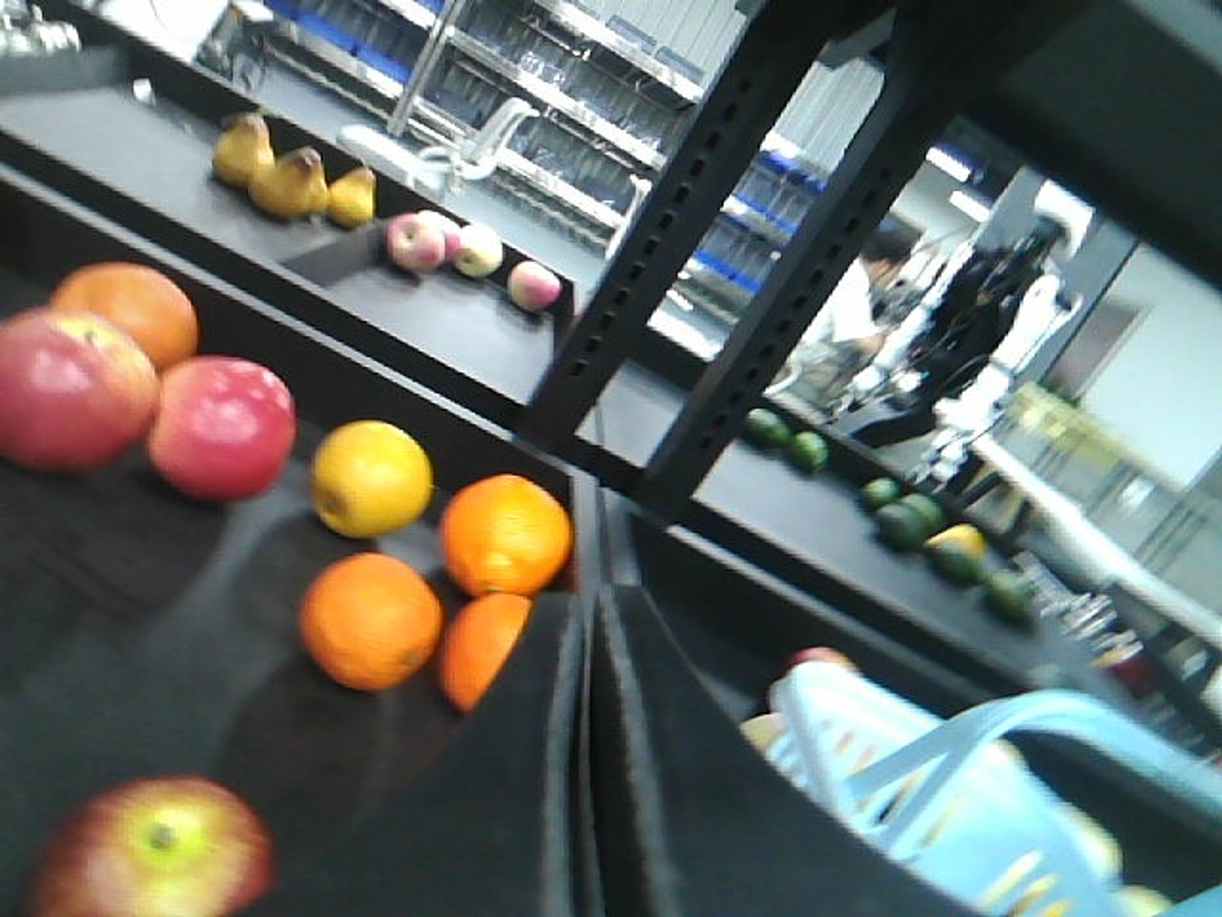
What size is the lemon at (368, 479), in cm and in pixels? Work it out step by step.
Actual size ≈ 8.3 cm
Endpoints: (312, 479), (432, 479)
Apparent size = 432 - 312 = 120 px
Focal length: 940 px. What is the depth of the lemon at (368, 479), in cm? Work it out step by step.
Distance from the camera = focal length * actual size / apparent size = 940 * 8.3 / 120 = 65.0 cm
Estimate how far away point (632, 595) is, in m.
0.115
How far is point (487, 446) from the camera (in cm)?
83.0
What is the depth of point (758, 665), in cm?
88.2
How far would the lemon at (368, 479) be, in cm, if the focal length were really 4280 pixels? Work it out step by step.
Distance from the camera = focal length * actual size / apparent size = 4280 * 8.3 / 120 = 296.0 cm
